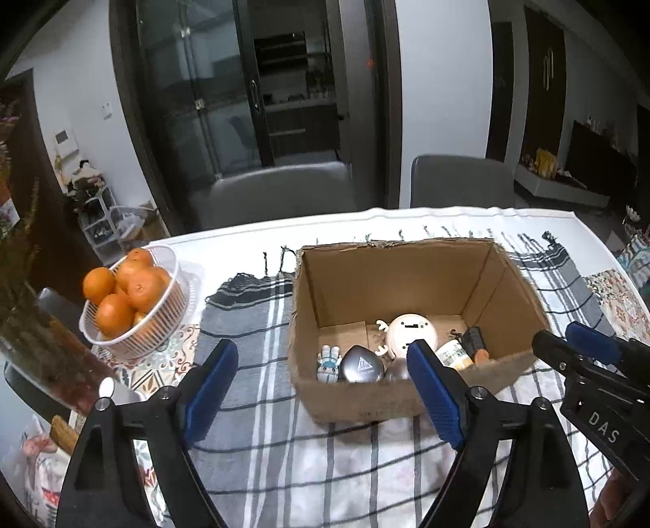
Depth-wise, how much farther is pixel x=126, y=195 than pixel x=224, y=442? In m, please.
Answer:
Roughly 1.00 m farther from the camera.
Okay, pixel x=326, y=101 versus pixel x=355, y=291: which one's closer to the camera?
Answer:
The nearer one is pixel x=355, y=291.
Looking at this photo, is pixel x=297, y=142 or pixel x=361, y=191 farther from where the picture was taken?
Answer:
Pixel x=297, y=142, I'd say.
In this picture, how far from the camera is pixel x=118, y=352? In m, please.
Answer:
Around 0.30 m.
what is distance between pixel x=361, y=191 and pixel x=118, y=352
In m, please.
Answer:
Straight line: 1.64 m.
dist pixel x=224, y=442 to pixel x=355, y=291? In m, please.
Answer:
Approximately 0.25 m.
